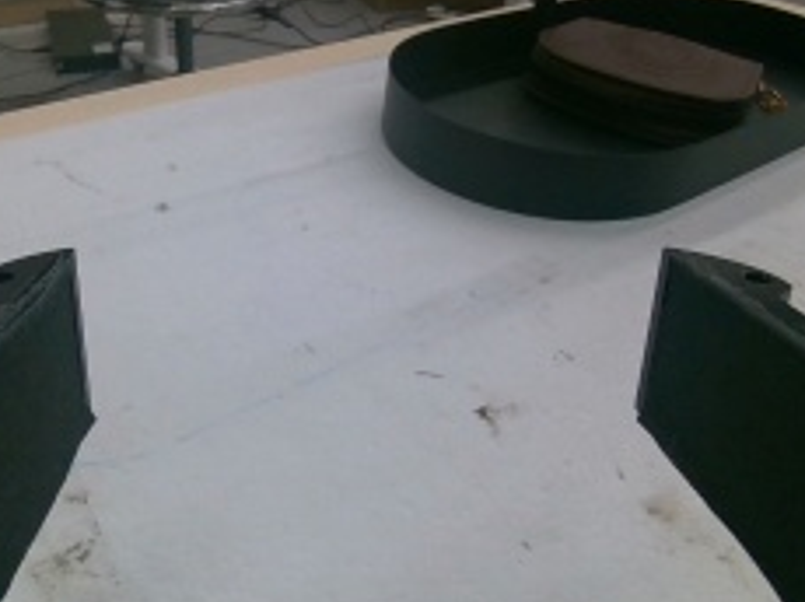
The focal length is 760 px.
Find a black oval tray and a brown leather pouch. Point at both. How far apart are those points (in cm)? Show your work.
Black oval tray: pixel (516, 155), depth ≈ 30.1 cm
Brown leather pouch: pixel (638, 82), depth ≈ 35.7 cm
Offset in the image plane ≈ 8.7 cm
Depth offset = 35.7 − 30.1 = 5.6 cm
Distance = √(offset in the image plane² + depth offset²) = √(8.7² + 5.6²) = 10.3 cm
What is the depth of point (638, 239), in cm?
30.3
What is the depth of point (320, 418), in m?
0.22
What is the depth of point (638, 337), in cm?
25.4
